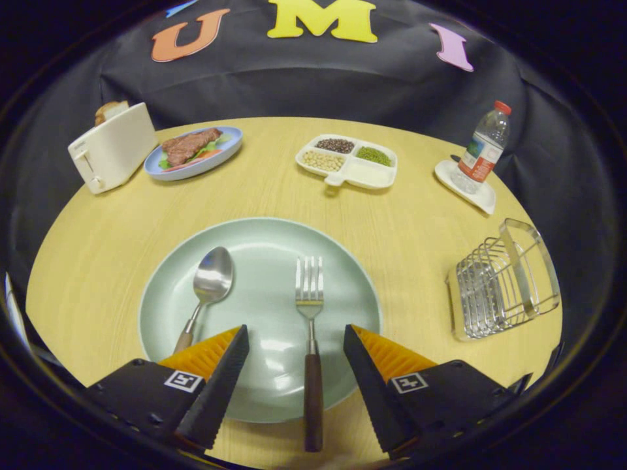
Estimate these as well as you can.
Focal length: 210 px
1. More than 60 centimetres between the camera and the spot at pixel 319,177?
no
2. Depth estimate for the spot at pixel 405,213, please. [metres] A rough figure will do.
Roughly 0.26 metres.
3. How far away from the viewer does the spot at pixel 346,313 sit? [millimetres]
It's 161 millimetres away.
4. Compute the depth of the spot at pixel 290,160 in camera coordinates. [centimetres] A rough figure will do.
Approximately 33 centimetres.
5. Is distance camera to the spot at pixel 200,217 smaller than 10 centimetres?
no
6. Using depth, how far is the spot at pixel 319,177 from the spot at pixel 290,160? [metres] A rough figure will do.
Straight line: 0.07 metres.
